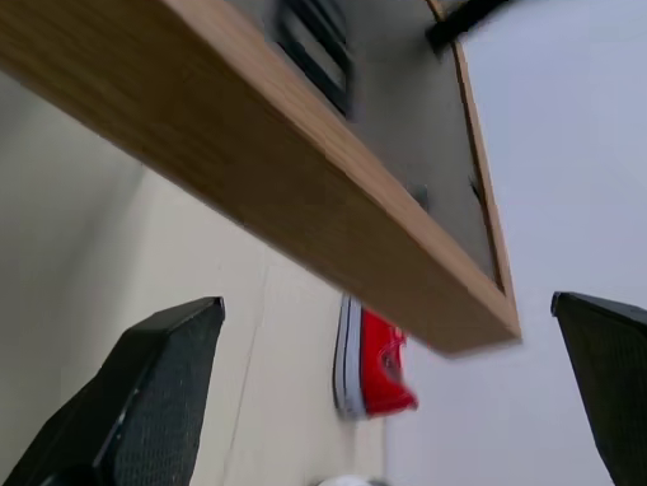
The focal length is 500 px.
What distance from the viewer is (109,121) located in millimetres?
72

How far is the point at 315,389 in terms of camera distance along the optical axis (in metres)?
0.444

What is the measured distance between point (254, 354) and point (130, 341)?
0.275 metres

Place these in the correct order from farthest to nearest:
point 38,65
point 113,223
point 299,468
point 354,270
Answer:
point 299,468 > point 113,223 > point 354,270 > point 38,65

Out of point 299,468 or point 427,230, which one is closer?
point 427,230

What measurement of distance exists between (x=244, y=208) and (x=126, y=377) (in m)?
0.033

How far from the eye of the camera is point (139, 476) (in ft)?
0.208

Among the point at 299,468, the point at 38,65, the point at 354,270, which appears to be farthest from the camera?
the point at 299,468

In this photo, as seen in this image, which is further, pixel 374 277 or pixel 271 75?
pixel 374 277

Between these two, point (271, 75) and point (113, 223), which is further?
point (113, 223)

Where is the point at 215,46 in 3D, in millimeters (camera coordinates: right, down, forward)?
(-13, -24, 63)

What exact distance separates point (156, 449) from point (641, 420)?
7.1 cm

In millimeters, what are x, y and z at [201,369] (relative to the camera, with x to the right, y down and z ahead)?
(-22, 23, 90)

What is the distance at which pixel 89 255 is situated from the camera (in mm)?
214

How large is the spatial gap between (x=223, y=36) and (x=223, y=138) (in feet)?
0.046

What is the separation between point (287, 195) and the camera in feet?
0.268

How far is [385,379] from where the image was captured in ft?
1.570

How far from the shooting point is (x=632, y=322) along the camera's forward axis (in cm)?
7.5

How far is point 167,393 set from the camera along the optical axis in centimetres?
7.3

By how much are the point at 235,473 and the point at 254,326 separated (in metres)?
0.099

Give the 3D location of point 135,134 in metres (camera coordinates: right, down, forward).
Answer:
(-0.027, -0.016, 0.073)

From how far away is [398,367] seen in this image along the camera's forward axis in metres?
0.526
